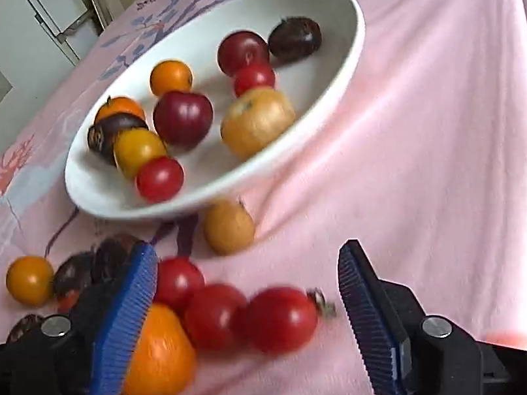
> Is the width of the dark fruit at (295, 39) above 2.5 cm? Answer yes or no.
Yes
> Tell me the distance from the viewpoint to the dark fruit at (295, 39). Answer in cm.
About 28.1 cm
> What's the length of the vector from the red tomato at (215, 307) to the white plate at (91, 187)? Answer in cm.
About 16.7 cm
